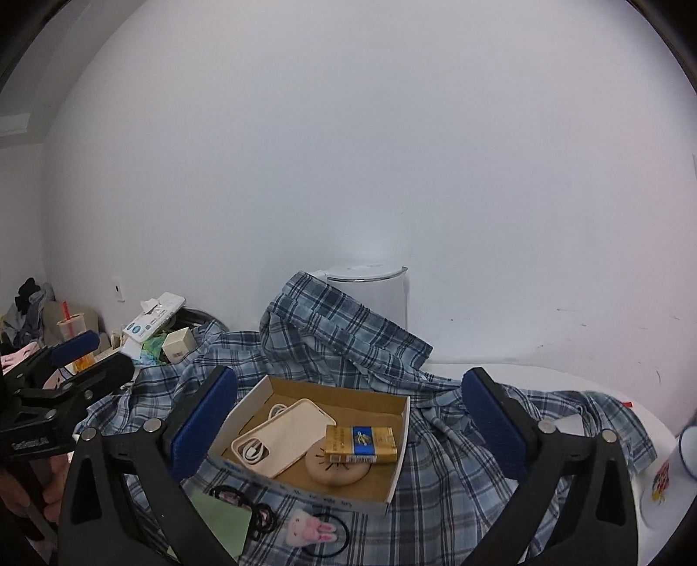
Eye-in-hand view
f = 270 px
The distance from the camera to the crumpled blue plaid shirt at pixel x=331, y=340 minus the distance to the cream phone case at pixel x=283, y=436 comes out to 6.1 cm.
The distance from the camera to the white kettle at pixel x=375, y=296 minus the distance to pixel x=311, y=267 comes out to -14.9 cm.
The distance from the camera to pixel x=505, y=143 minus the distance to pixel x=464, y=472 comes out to 12.1 cm.
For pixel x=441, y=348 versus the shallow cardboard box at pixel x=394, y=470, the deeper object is pixel x=441, y=348.
